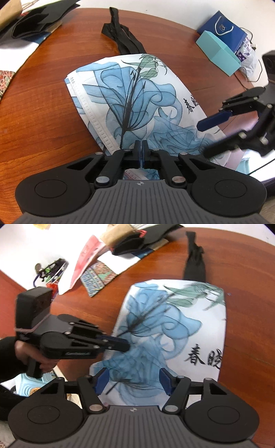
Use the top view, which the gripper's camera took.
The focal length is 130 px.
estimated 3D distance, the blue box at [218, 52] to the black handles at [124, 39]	38.7 centimeters
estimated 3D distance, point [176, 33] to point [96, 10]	34.8 centimeters
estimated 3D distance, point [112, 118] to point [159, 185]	12.6 centimeters
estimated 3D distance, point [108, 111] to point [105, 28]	24.2 centimeters
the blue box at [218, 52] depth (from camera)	40.5 centimeters
